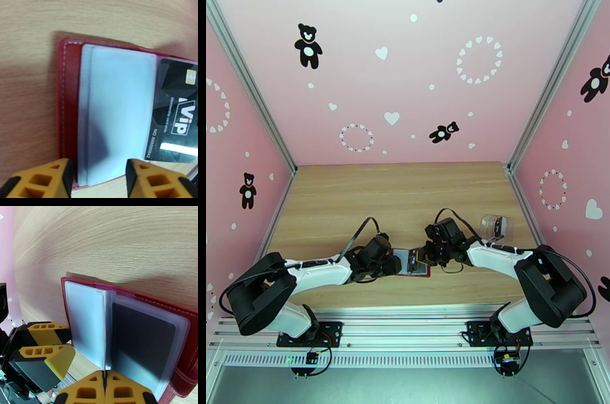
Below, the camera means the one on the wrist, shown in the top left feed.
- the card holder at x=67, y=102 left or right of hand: left
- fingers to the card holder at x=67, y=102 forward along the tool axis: 14 millimeters
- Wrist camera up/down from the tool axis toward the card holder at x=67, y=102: up
